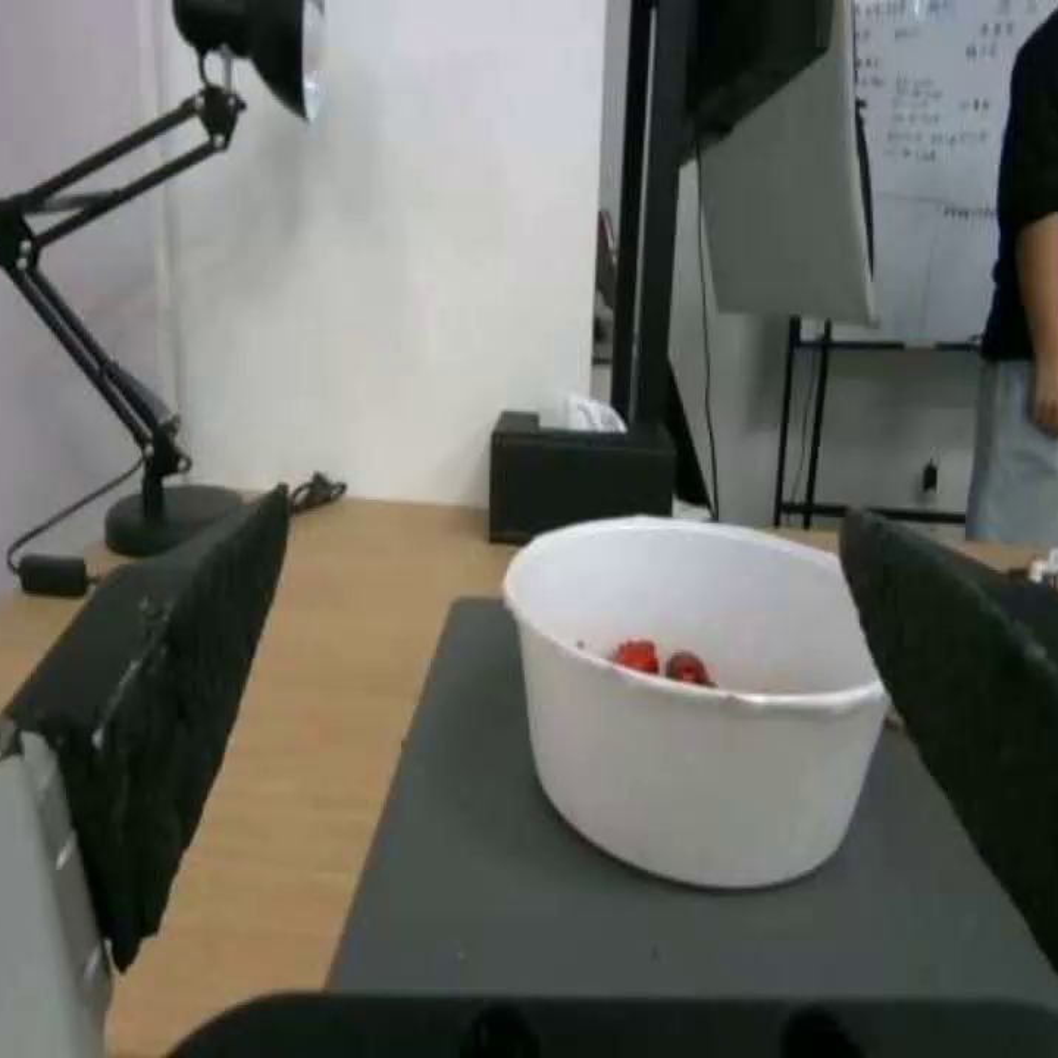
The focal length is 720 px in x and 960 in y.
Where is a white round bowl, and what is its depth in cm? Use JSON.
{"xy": [725, 788], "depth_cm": 34.4}
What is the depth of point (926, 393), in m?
2.82
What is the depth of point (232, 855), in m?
0.39
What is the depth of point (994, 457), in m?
1.72
